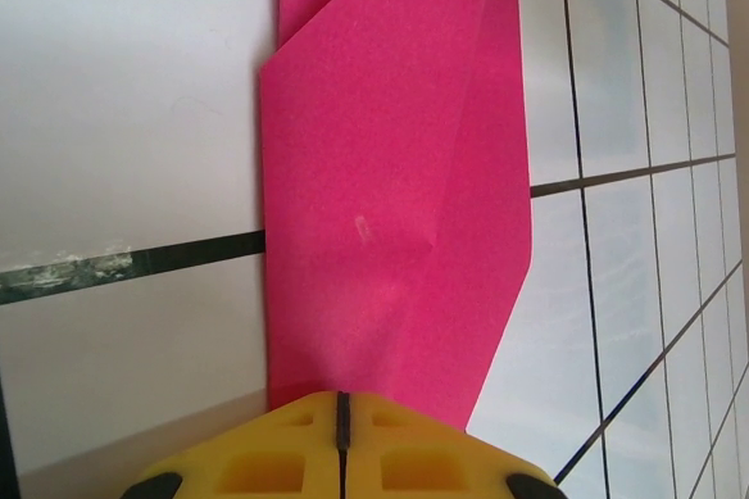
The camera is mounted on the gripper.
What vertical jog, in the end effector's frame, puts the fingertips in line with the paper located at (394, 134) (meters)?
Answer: up 0.044
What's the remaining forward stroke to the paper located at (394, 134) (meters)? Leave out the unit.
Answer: 0.034
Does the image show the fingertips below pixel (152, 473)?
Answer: nope
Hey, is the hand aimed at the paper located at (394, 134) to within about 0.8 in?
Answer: nope
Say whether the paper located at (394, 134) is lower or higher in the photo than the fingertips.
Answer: higher
